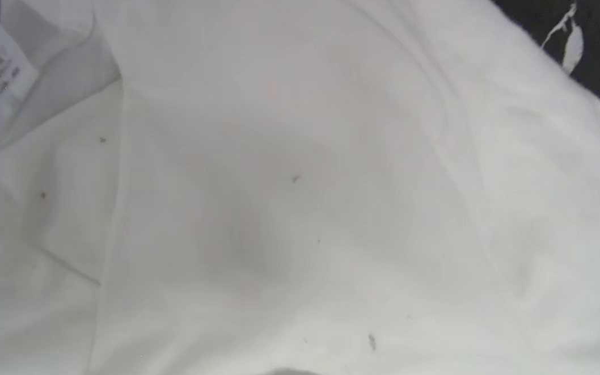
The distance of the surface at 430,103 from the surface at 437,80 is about 0.8 cm.
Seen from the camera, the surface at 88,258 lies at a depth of 12.1 cm.
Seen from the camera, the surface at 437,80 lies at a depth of 13.5 cm.
